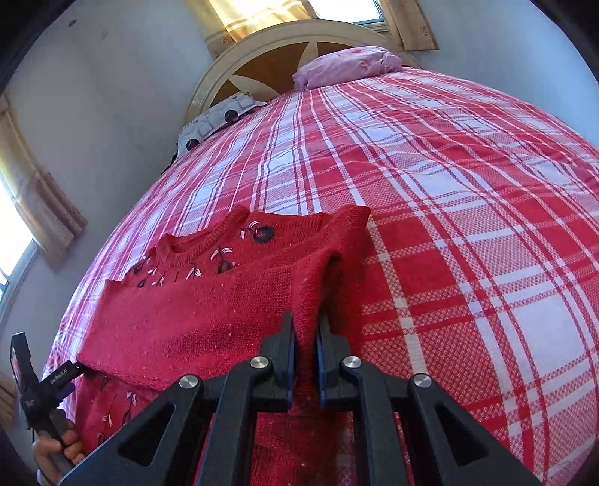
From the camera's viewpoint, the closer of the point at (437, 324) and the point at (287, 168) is the point at (437, 324).
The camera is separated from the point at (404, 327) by 0.114 m.
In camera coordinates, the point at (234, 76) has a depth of 1.210 m.
